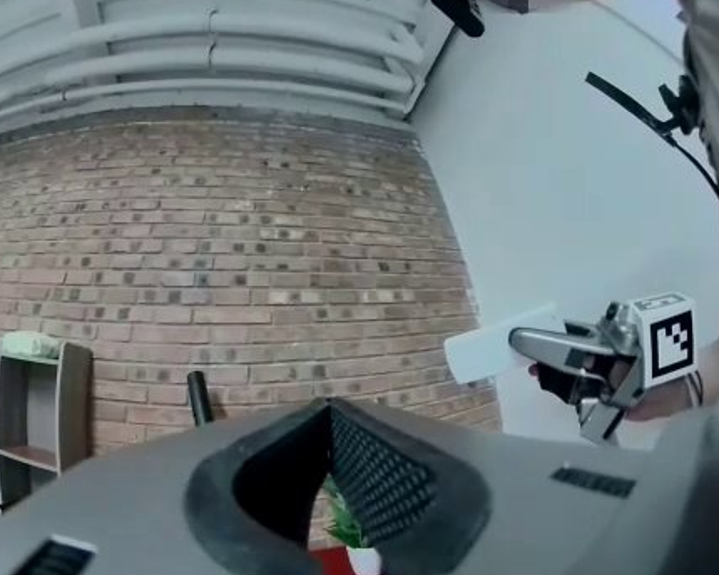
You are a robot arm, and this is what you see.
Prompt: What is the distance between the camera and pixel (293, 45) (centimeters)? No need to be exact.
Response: 100

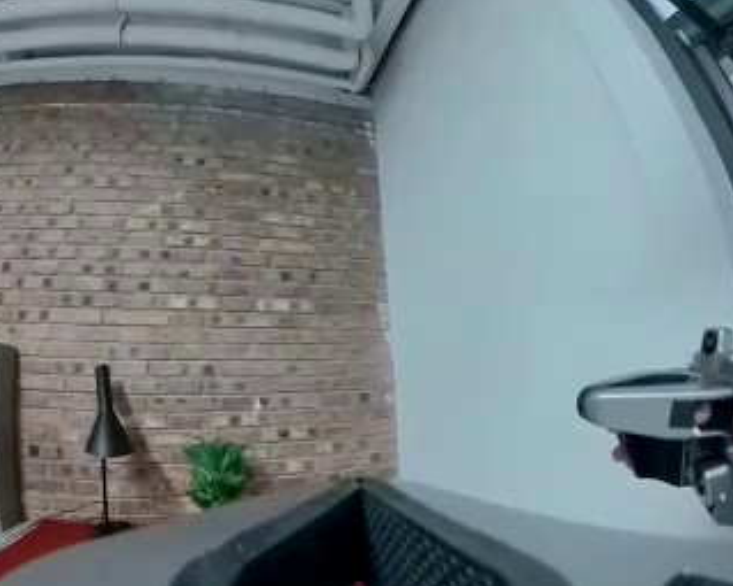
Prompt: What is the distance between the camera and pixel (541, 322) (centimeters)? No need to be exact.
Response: 76

